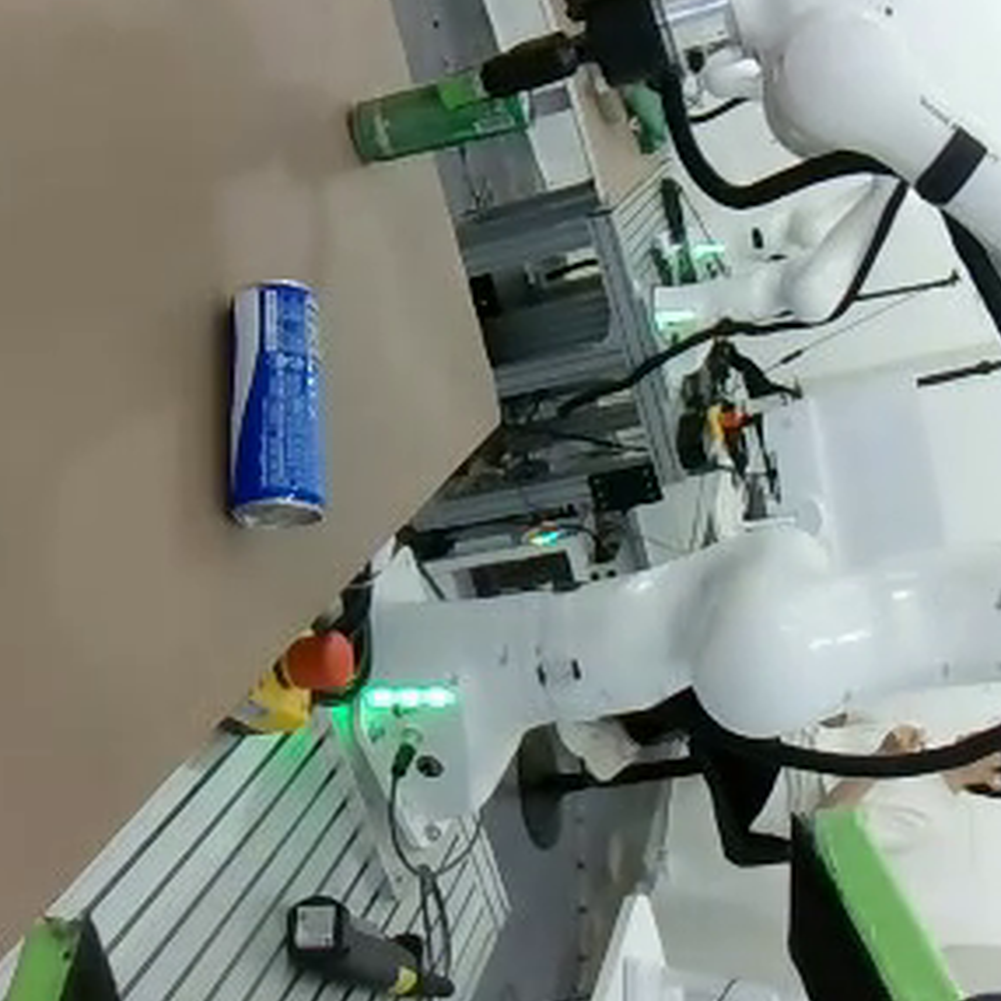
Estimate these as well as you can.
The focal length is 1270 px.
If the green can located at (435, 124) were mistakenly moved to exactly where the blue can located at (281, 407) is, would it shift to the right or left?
left
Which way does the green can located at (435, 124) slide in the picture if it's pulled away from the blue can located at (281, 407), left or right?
right
